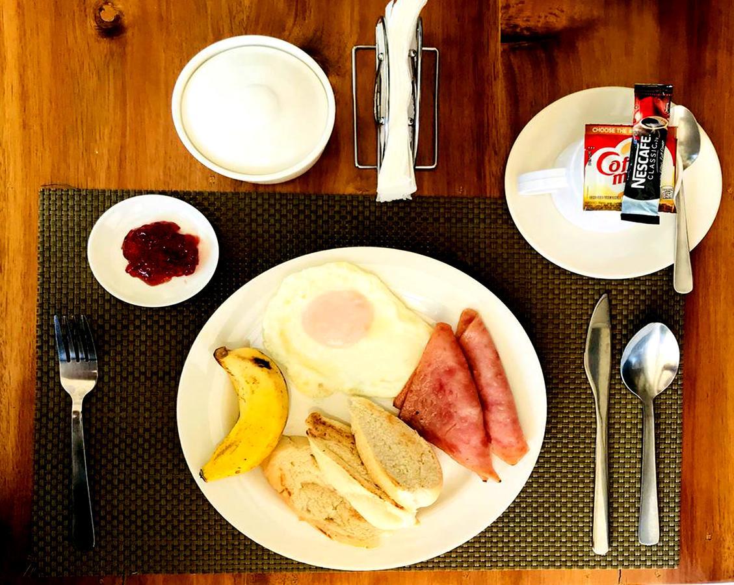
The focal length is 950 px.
Q1. Give me the range from the camera to the stainless steel spoon at pixel (647, 385). (in inches)
A1. 27.3 inches

Q2. If I'm looking through this camera, how far away is the stainless steel knife? (in inches)
A2. 27.4 inches

Q3. How far does the dark brown placemat at pixel (271, 238) sit from the stainless steel knife at pixel (601, 400)? (in inches)
A3. 10.6 inches

Q4. What's the spatial distance between the white saucer at pixel (601, 244) and the stainless steel spoon at pixel (647, 385)? (in inches)
A4. 4.3 inches

Q5. I'd like to know the distance between the stainless steel fork at pixel (78, 387) and the white dinner plate at pixel (459, 482). (in inches)
A5. 11.2 inches

Q6. Work out how far point (126, 231) is from the camera's viewpoint. (in inches)
A6. 26.9 inches

